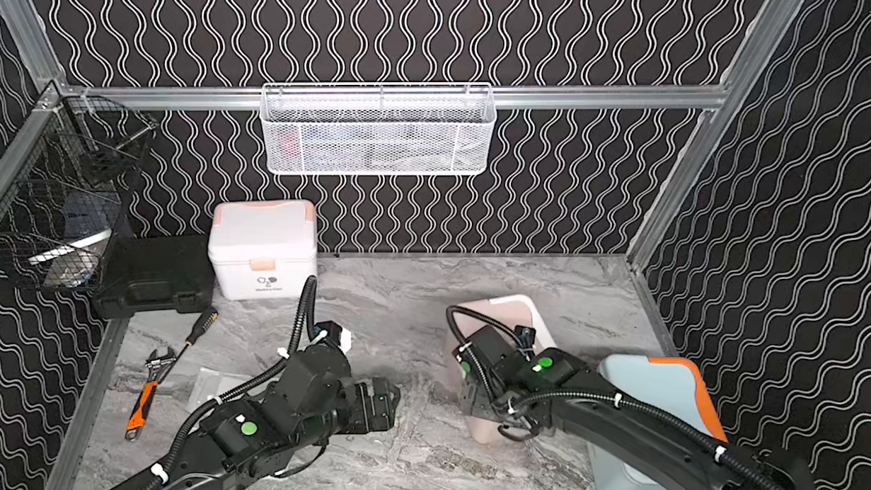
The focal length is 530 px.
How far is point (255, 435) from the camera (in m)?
0.53
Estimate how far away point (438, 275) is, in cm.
119.9
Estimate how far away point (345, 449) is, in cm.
93.7
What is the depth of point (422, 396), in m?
1.00
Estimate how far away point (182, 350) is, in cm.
106.1
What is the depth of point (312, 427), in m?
0.60
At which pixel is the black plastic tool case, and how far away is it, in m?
(136, 278), 1.106 m
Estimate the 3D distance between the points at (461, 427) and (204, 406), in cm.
52.9
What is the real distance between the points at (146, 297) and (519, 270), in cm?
82.4
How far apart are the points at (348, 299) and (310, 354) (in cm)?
58.7
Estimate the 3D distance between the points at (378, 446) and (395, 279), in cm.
41.2
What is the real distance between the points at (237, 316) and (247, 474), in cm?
63.3
